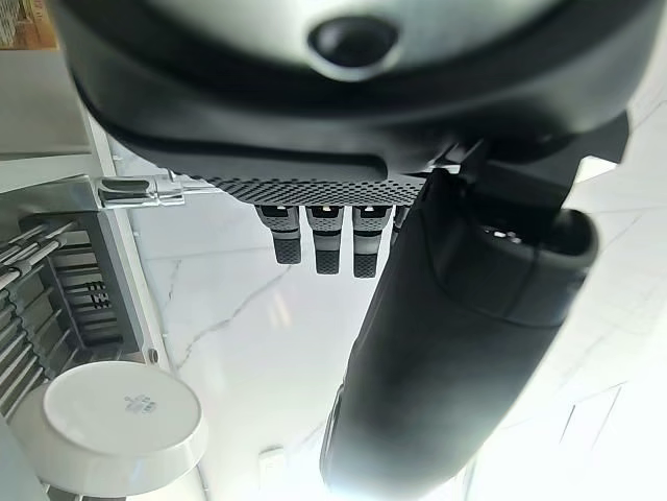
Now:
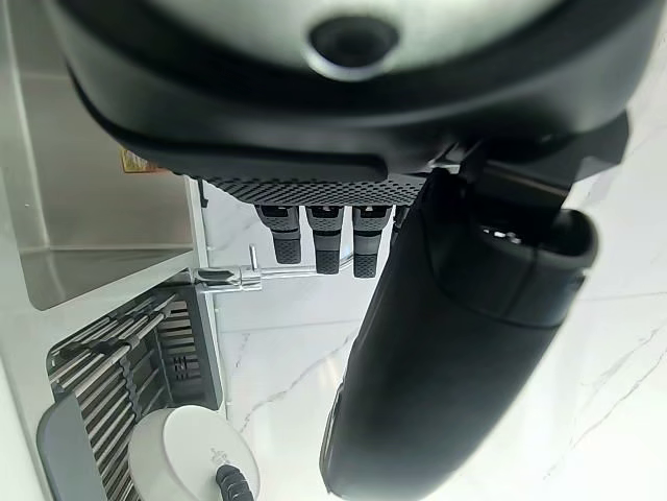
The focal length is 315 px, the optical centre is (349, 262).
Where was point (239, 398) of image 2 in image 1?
[176, 329]
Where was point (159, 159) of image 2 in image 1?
on the gripper
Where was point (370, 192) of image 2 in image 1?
on the gripper
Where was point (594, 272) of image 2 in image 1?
hidden
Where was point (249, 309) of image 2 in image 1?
[178, 233]
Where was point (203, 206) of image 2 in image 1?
hidden
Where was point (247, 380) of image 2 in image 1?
[184, 310]
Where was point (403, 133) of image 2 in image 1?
on the gripper
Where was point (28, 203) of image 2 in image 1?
out of view
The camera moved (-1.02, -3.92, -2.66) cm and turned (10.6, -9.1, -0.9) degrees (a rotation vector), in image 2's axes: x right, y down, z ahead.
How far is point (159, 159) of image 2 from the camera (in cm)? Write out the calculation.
Same point in image 1: it moves with the camera, so can't triangulate
Estimated depth ≈ 6.1 cm
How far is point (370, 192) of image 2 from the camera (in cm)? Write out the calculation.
Same point in image 1: it moves with the camera, so can't triangulate
Estimated depth ≈ 10.3 cm
